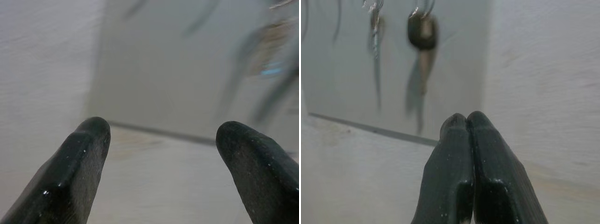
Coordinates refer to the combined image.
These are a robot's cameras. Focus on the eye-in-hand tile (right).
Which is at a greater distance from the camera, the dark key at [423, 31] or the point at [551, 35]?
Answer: the dark key at [423, 31]
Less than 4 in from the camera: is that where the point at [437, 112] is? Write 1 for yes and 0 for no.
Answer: 0
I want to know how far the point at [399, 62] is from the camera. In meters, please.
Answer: 0.217 m
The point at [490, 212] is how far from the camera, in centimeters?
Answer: 6.0 cm
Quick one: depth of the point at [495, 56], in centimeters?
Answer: 18.3 cm
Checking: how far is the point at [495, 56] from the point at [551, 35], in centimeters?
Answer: 5.1 cm
